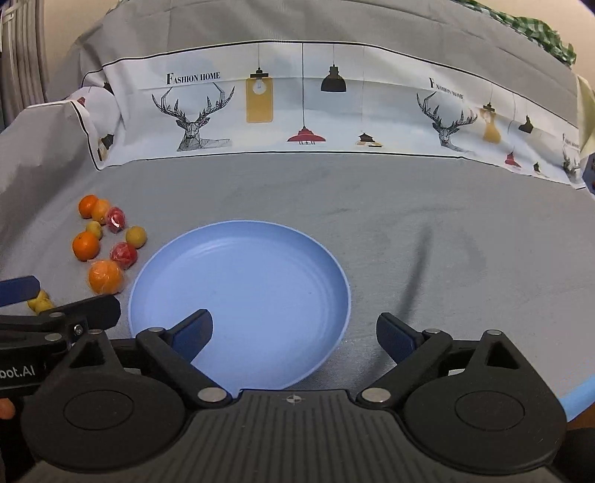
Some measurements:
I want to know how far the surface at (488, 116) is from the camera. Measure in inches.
22.2
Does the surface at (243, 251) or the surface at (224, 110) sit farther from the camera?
surface at (224, 110)
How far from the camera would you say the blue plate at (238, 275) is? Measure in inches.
11.0
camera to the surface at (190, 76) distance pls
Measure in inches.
20.5
